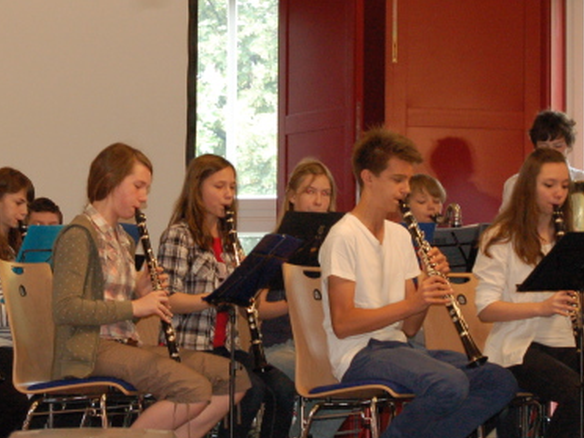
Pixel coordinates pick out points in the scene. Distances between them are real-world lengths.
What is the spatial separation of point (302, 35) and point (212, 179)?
597cm

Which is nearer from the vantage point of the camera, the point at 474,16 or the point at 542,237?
the point at 542,237

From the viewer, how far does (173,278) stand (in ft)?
28.2

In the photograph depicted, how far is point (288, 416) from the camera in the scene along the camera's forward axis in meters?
8.70

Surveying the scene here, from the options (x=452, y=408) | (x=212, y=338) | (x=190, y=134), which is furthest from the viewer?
(x=190, y=134)

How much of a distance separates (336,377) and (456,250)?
193cm

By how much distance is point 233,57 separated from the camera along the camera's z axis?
1581 cm

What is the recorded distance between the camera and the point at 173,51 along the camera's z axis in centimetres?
1298

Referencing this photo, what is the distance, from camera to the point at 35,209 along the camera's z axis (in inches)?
426

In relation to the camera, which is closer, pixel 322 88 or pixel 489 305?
pixel 489 305

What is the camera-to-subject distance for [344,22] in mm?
14008

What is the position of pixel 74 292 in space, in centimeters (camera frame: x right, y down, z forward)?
(-69, 23, 749)

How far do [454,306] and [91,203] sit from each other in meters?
1.29

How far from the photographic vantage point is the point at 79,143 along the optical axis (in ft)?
42.0

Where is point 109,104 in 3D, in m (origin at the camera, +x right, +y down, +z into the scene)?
(-1.00, -0.62, 12.85)

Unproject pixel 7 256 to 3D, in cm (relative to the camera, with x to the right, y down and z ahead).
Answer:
(-120, 16, 994)

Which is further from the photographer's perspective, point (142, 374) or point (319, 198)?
point (319, 198)

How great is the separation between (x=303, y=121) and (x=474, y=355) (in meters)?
7.01

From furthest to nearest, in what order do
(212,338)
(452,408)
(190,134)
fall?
(190,134) > (212,338) > (452,408)

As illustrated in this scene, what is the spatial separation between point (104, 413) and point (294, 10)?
723cm

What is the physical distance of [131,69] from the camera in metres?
12.9

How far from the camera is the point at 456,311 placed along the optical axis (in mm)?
7825

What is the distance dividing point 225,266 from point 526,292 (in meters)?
1.25
